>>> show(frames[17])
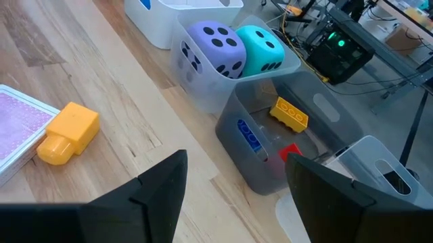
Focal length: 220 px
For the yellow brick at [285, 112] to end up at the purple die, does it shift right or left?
Left.
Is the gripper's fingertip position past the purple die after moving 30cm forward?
Yes.
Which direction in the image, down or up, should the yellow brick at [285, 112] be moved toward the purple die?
Up.
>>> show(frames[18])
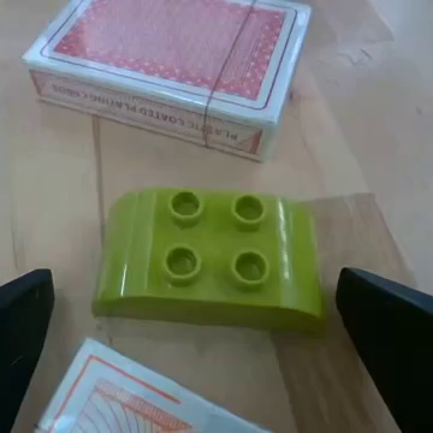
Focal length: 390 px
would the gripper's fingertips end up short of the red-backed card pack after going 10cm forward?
No.
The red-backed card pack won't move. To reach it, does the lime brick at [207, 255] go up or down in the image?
Up.
